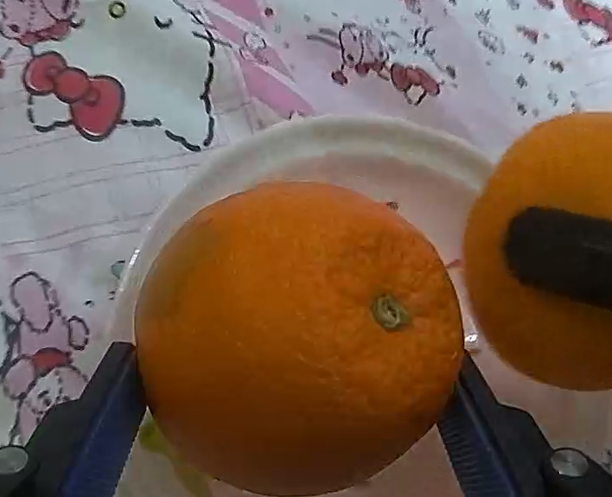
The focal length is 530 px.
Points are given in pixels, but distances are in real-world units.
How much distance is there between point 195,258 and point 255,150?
0.118 m

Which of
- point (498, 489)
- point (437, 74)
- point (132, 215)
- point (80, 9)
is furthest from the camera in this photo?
point (437, 74)

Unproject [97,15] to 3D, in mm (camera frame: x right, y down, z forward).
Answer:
(-101, -113, 227)

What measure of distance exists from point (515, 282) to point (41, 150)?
18.4 cm

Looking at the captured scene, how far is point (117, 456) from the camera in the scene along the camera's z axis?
0.088 meters

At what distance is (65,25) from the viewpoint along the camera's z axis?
222mm

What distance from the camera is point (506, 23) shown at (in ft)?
0.965

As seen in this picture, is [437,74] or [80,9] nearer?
[80,9]

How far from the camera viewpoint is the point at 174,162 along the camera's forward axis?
0.213 metres

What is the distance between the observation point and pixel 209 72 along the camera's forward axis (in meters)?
0.230

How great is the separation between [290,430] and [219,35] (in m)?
0.209

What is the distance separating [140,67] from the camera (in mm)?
224

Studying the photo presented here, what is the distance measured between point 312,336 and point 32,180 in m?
0.162

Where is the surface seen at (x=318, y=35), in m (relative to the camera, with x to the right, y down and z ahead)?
(0.007, -0.108, 0.254)

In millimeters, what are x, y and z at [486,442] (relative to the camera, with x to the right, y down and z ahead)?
(30, 32, 80)

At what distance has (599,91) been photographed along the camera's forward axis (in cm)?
28.5

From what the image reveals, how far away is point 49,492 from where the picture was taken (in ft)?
0.219

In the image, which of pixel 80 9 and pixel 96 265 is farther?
pixel 80 9

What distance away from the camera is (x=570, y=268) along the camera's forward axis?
0.108m

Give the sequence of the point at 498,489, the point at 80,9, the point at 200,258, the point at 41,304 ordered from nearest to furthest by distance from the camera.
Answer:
the point at 498,489, the point at 200,258, the point at 41,304, the point at 80,9

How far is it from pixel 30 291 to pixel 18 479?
13.0 cm

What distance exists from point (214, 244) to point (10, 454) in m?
0.051

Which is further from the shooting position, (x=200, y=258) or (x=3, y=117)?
(x=3, y=117)
